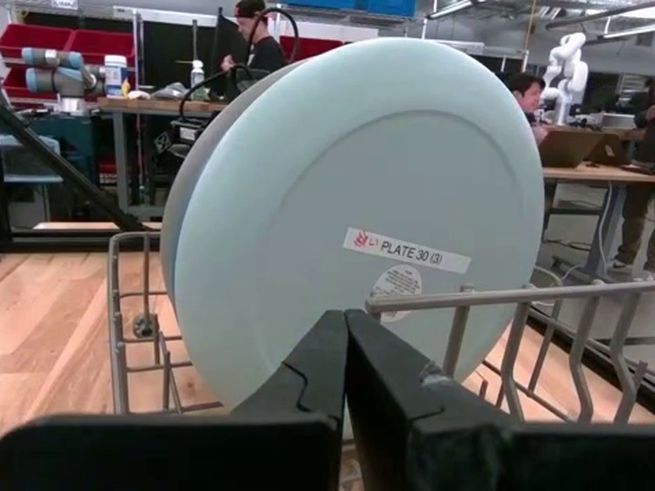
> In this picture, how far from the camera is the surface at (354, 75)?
22.1 centimeters
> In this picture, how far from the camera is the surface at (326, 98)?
21.8 centimeters
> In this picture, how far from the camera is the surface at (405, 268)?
27.1 centimeters
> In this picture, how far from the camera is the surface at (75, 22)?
327.3 centimeters
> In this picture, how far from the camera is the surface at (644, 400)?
43.2 centimeters
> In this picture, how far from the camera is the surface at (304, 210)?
22.9 centimeters
